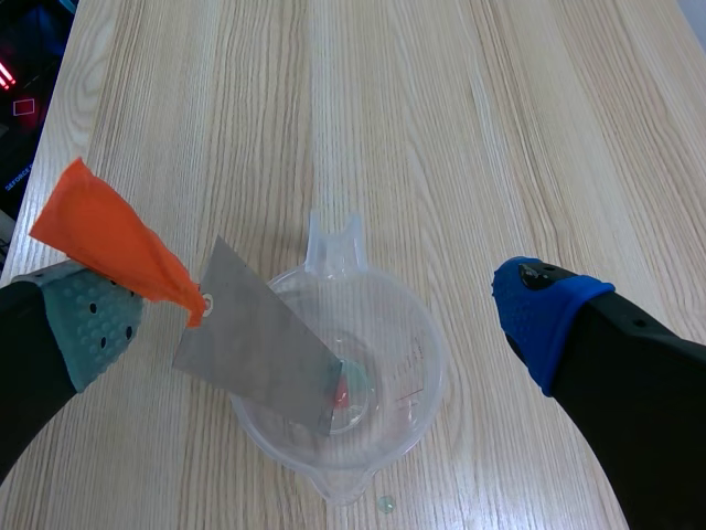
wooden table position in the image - 463,122
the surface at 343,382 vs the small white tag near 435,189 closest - No small white tag in view
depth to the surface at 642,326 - 7.5 centimeters
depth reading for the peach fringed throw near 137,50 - Not in the image
